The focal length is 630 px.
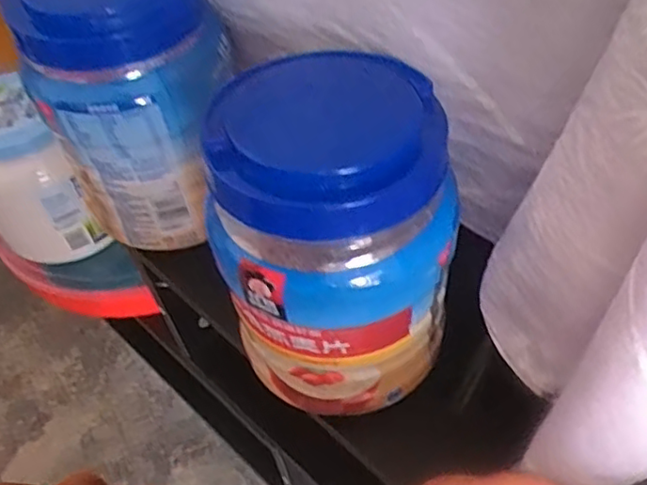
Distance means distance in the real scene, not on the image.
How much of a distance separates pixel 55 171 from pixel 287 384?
36.3cm

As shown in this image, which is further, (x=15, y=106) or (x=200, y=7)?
(x=15, y=106)

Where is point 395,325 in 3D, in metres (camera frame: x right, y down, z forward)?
(0.040, 0.046, 0.342)

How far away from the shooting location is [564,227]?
0.267 meters

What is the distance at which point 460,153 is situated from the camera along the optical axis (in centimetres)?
36.0

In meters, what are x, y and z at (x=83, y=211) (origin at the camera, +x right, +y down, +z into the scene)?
(-0.244, -0.030, 0.664)

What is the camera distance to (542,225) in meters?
0.281

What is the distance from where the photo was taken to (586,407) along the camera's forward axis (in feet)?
0.889

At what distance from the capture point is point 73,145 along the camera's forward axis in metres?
0.432

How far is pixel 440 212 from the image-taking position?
31.7cm

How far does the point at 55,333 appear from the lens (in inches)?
39.66

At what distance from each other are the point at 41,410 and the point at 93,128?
0.654m

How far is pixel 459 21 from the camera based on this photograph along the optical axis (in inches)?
12.27

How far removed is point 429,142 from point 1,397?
86.9 centimetres

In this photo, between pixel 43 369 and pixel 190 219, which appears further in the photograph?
pixel 43 369

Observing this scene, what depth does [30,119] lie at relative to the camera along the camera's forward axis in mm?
618

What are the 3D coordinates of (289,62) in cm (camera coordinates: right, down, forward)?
(-1.7, -9.5, 34.4)

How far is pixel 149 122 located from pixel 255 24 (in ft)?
0.315

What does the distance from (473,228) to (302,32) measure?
16.7 cm

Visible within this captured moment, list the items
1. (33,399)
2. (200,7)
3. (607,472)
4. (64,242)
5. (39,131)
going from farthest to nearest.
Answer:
(33,399)
(64,242)
(39,131)
(200,7)
(607,472)

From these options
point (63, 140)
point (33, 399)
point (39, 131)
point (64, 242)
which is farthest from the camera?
point (33, 399)

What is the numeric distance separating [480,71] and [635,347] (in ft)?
0.516

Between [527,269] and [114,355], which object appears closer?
[527,269]
